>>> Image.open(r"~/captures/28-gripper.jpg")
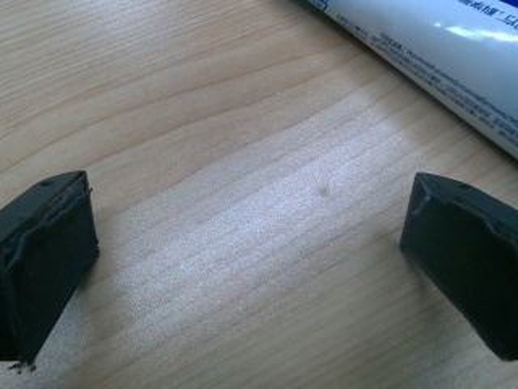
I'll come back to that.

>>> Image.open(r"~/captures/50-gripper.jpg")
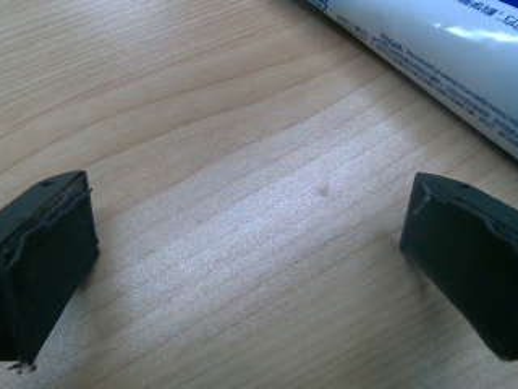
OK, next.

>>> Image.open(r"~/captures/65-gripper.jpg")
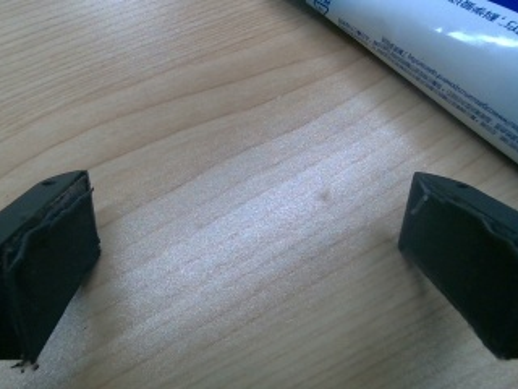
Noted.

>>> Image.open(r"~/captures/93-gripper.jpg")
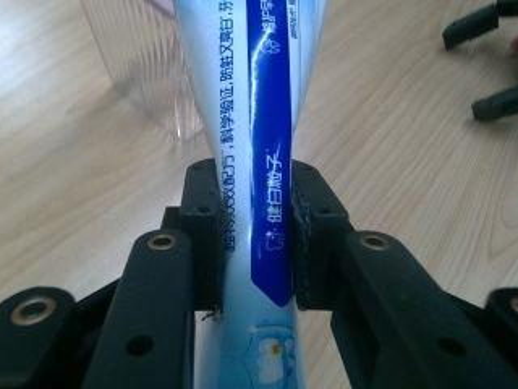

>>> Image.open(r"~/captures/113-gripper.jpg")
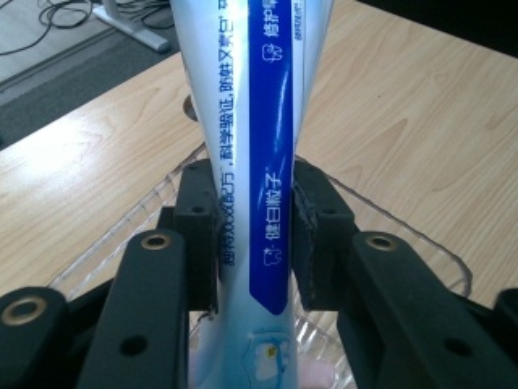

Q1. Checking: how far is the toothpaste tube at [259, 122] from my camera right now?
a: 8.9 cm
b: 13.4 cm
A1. a

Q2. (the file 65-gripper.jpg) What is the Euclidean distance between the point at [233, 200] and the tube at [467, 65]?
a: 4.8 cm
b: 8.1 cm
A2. b

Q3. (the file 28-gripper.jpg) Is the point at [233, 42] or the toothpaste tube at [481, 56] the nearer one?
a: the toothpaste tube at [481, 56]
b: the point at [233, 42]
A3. a

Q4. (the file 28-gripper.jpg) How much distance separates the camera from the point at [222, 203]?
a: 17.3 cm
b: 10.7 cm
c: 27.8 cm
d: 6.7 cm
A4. b

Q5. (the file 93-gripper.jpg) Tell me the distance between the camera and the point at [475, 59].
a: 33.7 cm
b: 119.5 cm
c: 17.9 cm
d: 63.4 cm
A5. a

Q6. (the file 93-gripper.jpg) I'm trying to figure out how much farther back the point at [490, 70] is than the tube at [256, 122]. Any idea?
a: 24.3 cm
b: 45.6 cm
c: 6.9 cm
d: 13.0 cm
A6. a

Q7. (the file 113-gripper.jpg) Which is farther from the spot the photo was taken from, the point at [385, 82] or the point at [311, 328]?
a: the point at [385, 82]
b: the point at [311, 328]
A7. a

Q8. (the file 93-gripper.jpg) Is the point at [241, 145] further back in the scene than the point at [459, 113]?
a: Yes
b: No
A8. b

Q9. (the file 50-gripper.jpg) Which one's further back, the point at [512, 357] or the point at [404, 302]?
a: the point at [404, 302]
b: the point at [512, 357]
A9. a

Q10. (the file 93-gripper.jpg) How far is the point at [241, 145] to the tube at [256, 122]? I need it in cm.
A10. 0.7 cm.

